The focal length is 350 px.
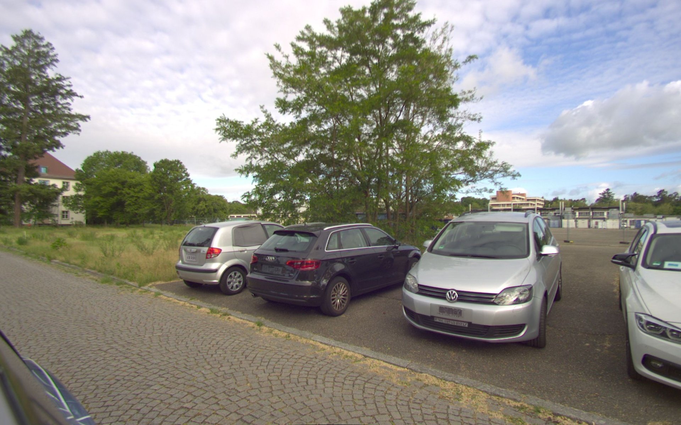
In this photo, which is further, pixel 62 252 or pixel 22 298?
pixel 62 252

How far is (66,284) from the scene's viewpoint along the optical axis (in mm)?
8883

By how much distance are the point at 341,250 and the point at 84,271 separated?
385 inches

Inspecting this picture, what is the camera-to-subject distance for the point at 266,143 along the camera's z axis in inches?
510

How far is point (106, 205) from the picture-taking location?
64.3 m

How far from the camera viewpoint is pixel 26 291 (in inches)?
303

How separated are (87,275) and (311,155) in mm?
8095

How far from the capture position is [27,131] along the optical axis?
5347cm

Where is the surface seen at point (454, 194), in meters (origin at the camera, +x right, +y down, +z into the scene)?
(5.05, -0.70, 15.01)

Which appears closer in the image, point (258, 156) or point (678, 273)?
point (678, 273)

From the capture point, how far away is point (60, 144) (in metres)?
52.2

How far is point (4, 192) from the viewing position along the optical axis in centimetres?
5153

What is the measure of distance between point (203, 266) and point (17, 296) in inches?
150

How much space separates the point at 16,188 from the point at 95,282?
5506 cm

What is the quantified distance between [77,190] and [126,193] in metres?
24.3

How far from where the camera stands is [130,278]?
30.2ft

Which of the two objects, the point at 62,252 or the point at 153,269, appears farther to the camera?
the point at 62,252

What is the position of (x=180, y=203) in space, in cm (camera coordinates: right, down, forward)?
(-2436, -112, 5552)

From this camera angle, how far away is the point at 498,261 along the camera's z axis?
14.6ft

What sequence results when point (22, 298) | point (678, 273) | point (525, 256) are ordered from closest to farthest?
point (678, 273)
point (525, 256)
point (22, 298)

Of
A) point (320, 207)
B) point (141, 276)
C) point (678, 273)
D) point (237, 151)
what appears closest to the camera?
point (678, 273)

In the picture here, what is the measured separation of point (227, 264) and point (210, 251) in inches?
18.8

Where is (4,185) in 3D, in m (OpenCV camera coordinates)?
(-48.64, -3.75, 52.01)
